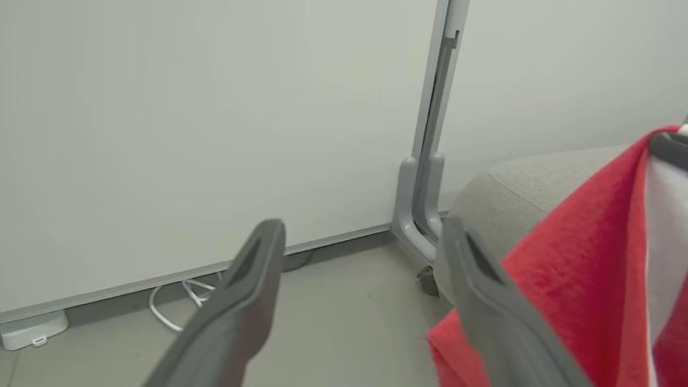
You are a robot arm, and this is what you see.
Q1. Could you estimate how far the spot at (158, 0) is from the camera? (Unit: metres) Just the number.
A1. 0.549

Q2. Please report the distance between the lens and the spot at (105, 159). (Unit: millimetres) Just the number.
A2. 611

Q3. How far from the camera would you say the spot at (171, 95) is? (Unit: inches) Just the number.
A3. 24.0

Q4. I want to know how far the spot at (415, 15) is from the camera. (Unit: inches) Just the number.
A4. 28.5

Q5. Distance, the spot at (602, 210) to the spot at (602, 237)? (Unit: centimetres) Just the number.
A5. 1.2

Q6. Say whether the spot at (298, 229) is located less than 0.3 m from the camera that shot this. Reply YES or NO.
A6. NO.

